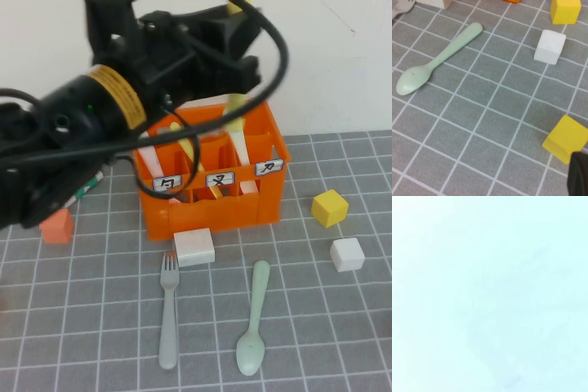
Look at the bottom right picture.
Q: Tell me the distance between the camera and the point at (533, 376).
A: 0.486 m
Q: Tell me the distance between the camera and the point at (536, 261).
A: 0.424 m
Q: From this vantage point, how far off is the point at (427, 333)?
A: 0.402 m
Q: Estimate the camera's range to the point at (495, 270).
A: 0.411 m
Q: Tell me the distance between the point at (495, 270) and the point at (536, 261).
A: 0.039 m
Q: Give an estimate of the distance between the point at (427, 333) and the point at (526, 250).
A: 0.106 m
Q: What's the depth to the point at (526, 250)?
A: 0.418 m
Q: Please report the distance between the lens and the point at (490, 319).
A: 0.429 m
